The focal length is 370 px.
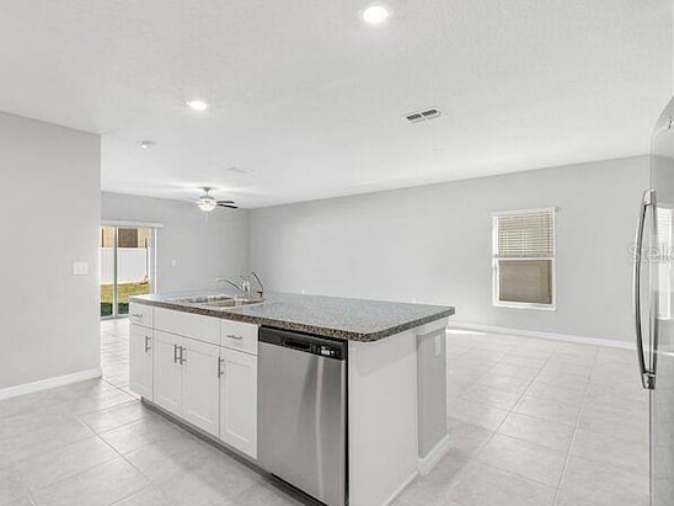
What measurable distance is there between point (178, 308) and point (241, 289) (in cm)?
81

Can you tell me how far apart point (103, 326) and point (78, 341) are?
360cm

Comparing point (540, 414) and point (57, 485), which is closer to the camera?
point (57, 485)

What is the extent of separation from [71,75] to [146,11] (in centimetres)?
115

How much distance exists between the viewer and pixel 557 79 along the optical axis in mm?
2718

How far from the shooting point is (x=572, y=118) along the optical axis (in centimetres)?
351

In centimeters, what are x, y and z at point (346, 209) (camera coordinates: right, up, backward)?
(21, 96, -818)

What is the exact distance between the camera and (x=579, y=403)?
3.15m

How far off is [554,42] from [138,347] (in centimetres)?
380

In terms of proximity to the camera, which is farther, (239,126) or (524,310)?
(524,310)

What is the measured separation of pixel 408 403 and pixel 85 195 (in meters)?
3.85

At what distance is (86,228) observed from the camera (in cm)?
391

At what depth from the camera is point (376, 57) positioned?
2.44 metres

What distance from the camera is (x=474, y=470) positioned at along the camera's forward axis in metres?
2.18

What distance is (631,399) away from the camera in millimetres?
3182

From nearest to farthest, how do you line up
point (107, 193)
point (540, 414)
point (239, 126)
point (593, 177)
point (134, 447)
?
point (134, 447), point (540, 414), point (239, 126), point (593, 177), point (107, 193)

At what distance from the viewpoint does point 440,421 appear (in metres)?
2.35

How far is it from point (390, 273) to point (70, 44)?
606 centimetres

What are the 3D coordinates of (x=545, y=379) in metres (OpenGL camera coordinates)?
(2.14, -1.30, -3.75)

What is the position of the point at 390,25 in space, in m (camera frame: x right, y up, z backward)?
(0.31, 1.30, -2.09)

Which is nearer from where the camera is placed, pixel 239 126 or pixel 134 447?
pixel 134 447

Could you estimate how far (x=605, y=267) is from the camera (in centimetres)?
506

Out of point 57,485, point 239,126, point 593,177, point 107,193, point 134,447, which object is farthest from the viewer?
point 107,193
